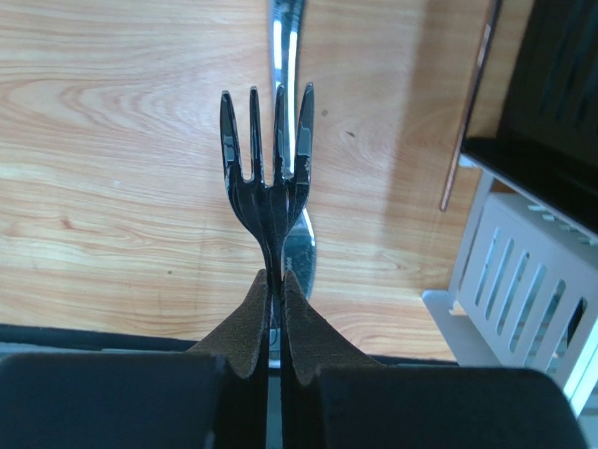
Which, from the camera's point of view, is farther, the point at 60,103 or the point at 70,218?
the point at 70,218

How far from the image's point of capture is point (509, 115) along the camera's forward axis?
0.231 m

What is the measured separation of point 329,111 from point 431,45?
0.213 feet

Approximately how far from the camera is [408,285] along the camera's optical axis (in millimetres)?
292

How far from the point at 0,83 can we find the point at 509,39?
0.923ft

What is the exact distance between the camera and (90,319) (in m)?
0.287

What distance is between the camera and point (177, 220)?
258mm

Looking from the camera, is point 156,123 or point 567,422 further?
point 156,123

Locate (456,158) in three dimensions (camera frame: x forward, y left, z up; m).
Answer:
(0.252, -0.096, 0.040)

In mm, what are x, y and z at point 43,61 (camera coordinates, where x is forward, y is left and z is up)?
(213, 140, 89)

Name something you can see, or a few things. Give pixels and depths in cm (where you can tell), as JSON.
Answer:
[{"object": "silver fork", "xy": [268, 203]}, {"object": "silver utensil", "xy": [301, 251], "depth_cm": 27.1}]

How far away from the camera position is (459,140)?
0.812 feet

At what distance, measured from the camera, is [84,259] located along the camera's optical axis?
0.873 ft

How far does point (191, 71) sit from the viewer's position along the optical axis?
220 mm

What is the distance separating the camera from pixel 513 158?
0.219 m

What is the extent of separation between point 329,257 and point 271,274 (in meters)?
0.144

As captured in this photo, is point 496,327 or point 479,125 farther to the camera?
point 479,125

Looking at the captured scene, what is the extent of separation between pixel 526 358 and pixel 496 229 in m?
0.069
